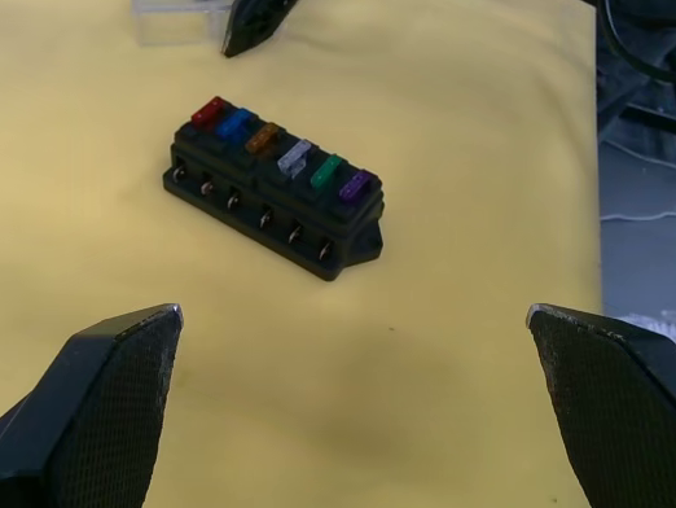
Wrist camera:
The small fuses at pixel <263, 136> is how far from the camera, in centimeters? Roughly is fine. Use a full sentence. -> In camera coordinates, the small fuses at pixel <263, 136> has a depth of 22 centimeters.
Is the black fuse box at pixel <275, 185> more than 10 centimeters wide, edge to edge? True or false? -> false
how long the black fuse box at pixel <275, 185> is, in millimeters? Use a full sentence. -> From one end to the other, the black fuse box at pixel <275, 185> is roughly 102 millimeters.
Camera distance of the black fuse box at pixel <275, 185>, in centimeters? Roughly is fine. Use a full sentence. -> From the viewpoint of this photo, the black fuse box at pixel <275, 185> is 21 centimeters away.
